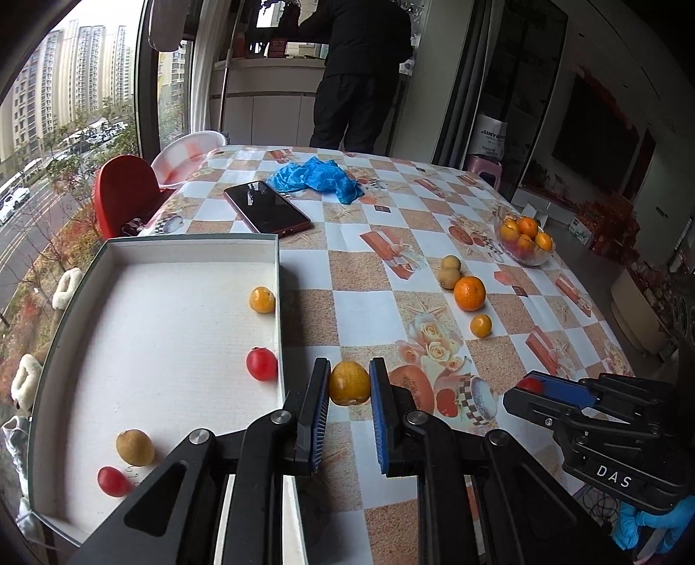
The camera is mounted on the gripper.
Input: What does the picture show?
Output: A black gripper holds a small yellow fruit over a table with a checkered cloth, beside a white tray with more small fruits, while a person in dark clothes stands in the background.
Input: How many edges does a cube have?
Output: Twelve edges
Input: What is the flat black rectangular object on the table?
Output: It is a smartphone.
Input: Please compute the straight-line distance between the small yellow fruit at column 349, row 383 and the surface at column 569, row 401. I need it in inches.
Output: It comes to 5.6 inches.
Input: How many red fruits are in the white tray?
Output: There are two red fruits in the tray.
